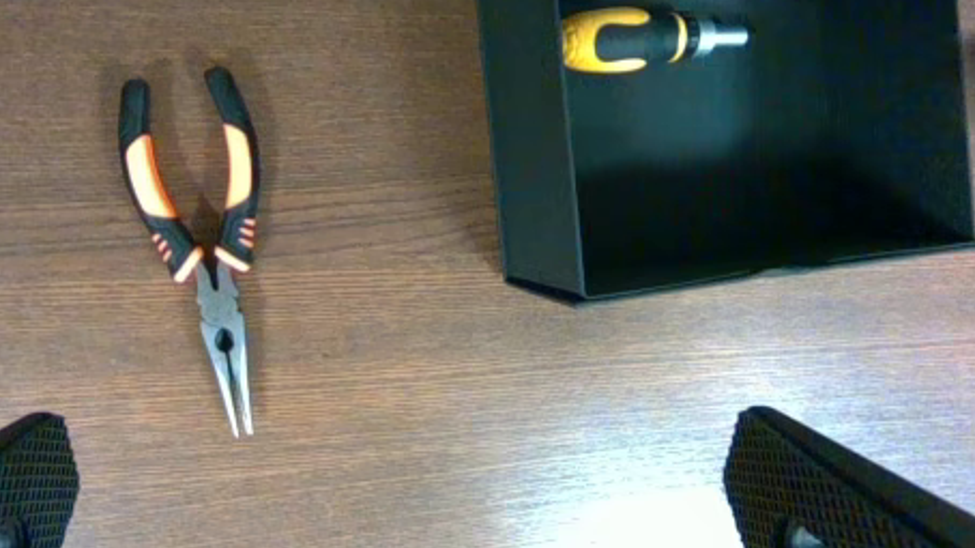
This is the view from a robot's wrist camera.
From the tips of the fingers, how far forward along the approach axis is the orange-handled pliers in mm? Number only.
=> 190
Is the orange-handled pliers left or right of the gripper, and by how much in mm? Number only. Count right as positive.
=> -97
